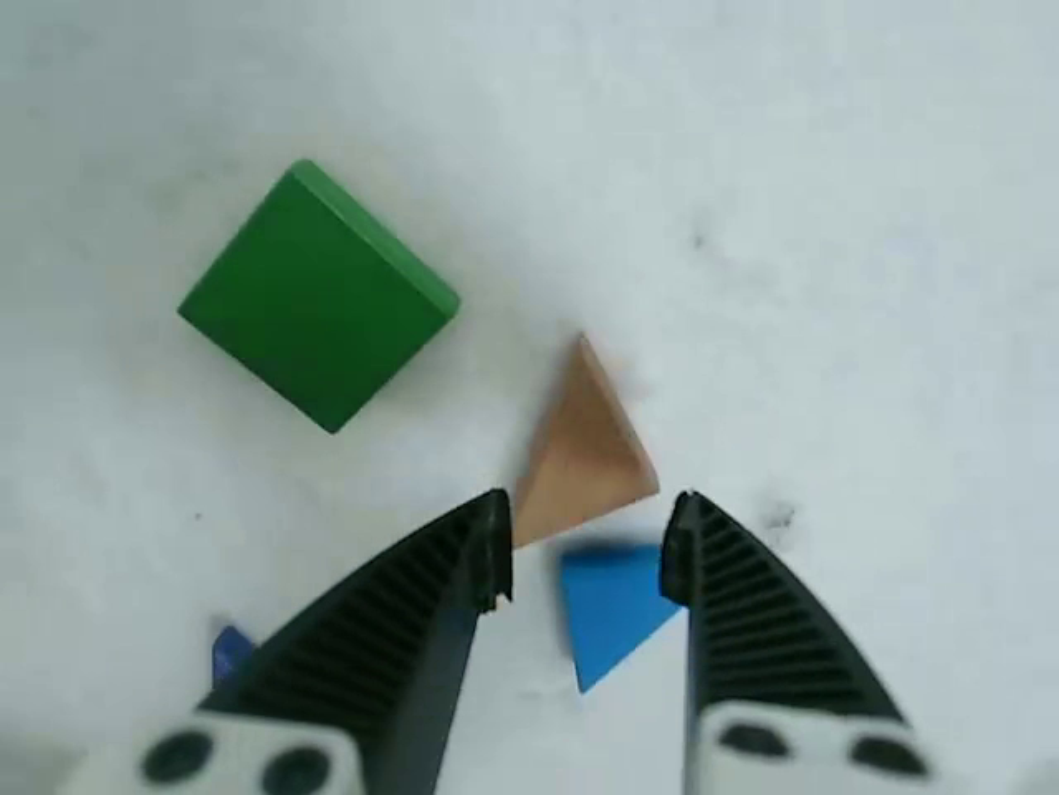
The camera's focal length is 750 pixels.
Prompt: On a slide of this picture viewed from its reverse side, which way from the blue triangle at pixel [616, 605] is the green square, left or right?
Response: Right

Prompt: When the tan triangle at pixel [589, 467] is pulled away from the green square, which side of the tan triangle at pixel [589, 467] goes last, right or left?
Response: Left

